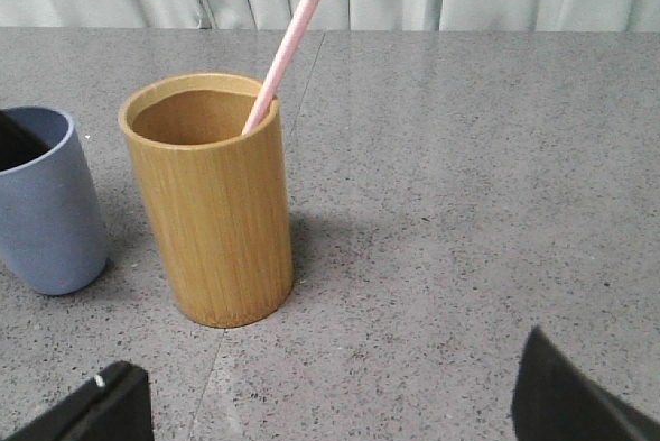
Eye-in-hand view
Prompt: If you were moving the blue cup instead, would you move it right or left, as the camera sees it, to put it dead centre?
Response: Right

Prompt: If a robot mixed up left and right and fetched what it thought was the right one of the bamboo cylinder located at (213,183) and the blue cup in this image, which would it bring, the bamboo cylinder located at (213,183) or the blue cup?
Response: The blue cup

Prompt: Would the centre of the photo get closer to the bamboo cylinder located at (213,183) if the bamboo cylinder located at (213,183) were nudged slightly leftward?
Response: No

